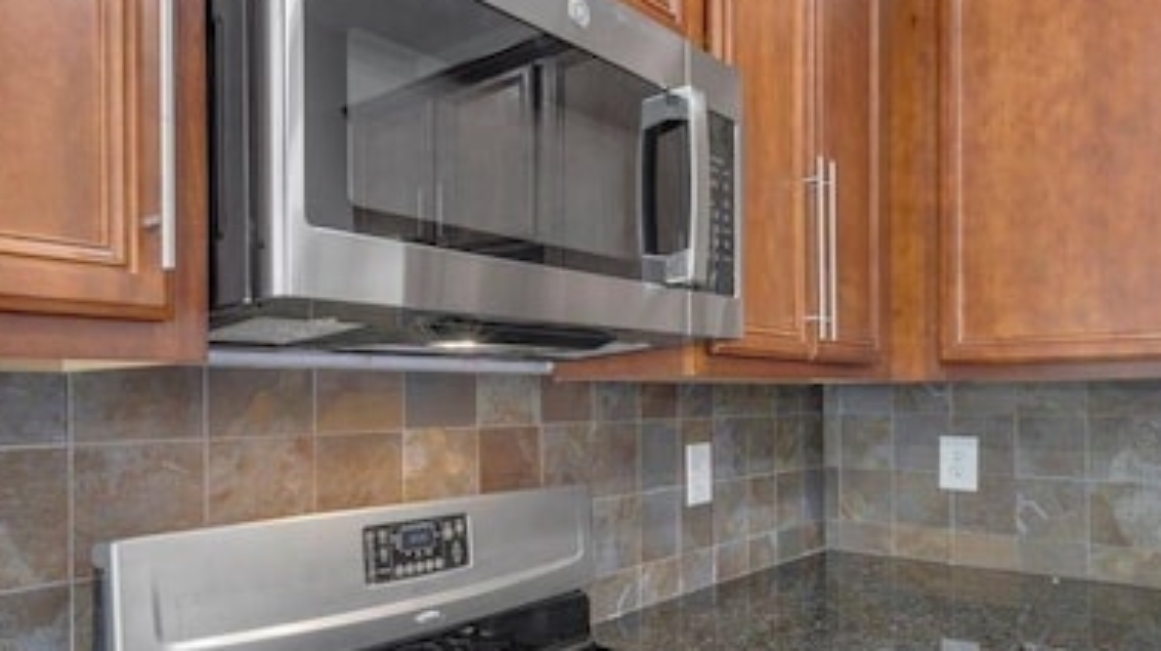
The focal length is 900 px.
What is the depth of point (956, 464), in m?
2.088
